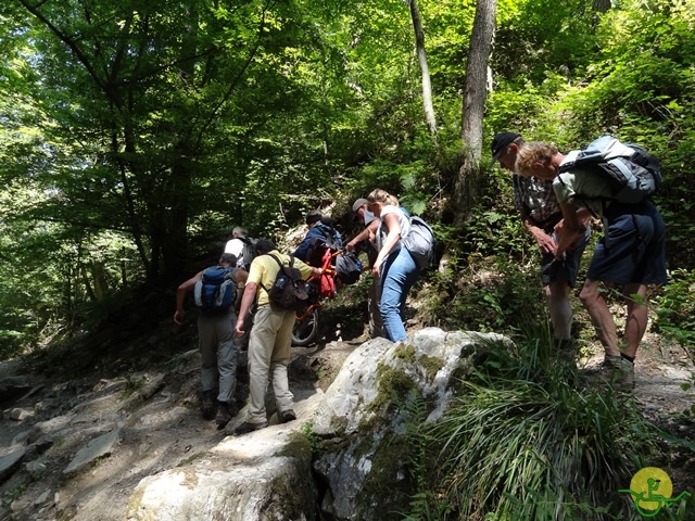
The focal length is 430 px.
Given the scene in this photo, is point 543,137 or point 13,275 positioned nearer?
point 543,137

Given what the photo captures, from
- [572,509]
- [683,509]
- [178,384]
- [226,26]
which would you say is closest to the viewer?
[683,509]

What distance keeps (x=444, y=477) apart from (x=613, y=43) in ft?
34.5

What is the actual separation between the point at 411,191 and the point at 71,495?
6.85 meters

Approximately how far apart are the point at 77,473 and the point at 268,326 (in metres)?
2.95

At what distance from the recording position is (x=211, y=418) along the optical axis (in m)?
5.64

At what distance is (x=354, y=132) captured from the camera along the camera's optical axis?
428 inches

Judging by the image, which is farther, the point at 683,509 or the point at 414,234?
the point at 414,234

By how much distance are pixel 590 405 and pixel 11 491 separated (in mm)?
6645

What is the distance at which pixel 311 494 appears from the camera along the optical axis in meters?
3.36

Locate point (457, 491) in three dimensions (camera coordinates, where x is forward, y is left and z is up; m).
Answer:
(2.67, -0.69, -1.44)

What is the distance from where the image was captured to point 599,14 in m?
10.0

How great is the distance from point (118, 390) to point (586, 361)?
7.53 metres

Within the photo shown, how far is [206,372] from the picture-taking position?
18.8ft

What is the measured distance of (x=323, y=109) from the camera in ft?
32.9

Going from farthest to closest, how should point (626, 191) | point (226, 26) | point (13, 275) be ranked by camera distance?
point (13, 275) > point (226, 26) > point (626, 191)

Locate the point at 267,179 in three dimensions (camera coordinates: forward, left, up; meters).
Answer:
(10.70, 2.00, 2.02)

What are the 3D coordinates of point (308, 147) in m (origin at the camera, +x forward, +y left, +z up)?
(11.27, 1.02, 2.99)

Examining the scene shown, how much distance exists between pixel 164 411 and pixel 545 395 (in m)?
5.14

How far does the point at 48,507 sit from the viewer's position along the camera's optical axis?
4.72 meters

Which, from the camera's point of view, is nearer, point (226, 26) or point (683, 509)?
point (683, 509)

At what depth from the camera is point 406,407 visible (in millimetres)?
3287

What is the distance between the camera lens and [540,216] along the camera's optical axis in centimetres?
419
